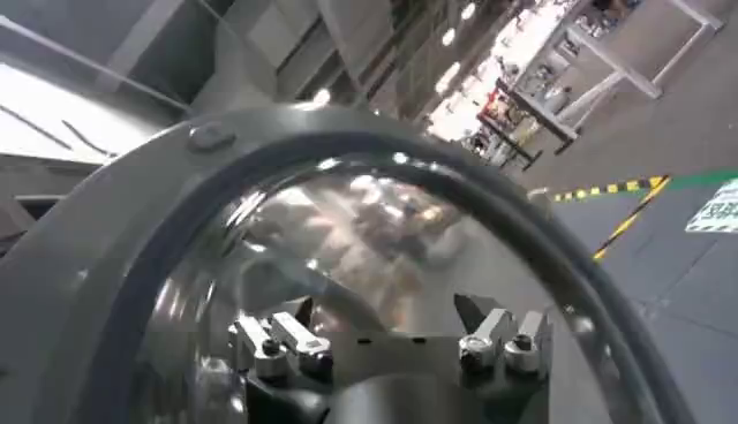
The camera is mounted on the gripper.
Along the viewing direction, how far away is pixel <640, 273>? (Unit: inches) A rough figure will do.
I'd say 47 in.
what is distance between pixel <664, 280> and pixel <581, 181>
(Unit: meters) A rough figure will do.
roughly 1.62 m
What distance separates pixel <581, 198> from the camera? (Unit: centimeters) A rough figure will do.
About 227 cm from the camera.
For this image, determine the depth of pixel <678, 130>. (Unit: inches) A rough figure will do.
The camera is 69 in from pixel <678, 130>.
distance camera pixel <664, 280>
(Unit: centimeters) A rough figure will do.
I'd estimate 108 cm.
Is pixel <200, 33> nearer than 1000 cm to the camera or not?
Yes
